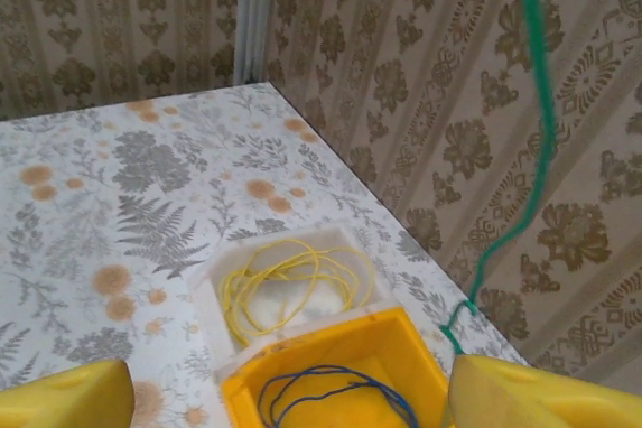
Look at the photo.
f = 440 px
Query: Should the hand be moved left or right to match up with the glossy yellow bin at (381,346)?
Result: right
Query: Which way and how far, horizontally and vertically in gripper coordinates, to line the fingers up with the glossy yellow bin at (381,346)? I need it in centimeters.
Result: right: 9.7 and down: 23.9
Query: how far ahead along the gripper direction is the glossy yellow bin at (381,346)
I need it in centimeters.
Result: 27.4
